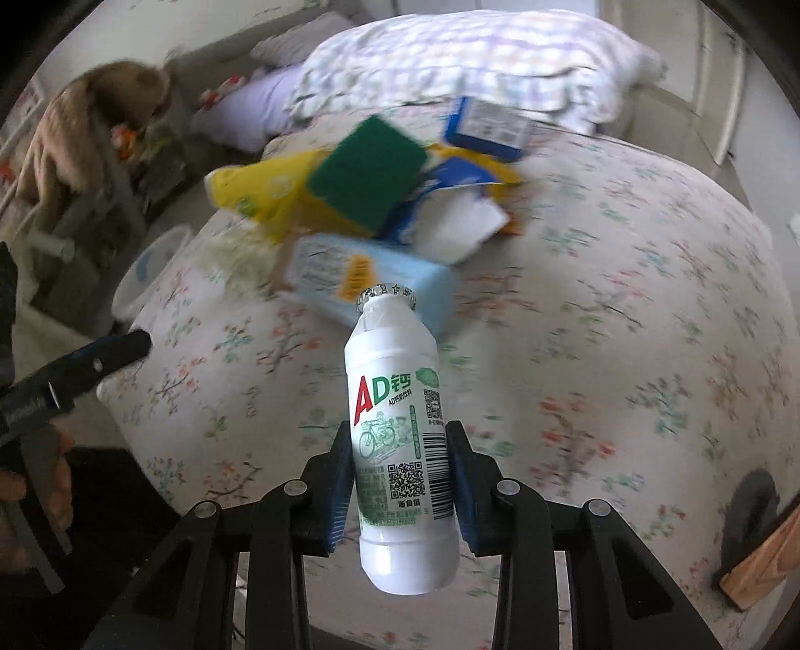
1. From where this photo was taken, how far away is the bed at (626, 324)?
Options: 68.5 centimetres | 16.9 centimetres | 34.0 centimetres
16.9 centimetres
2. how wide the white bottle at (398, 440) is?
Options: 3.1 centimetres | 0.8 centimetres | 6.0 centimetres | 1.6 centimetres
3.1 centimetres
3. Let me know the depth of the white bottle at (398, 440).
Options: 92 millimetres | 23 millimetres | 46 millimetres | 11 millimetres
92 millimetres
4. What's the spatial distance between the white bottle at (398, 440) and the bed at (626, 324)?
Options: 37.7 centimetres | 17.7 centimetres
17.7 centimetres
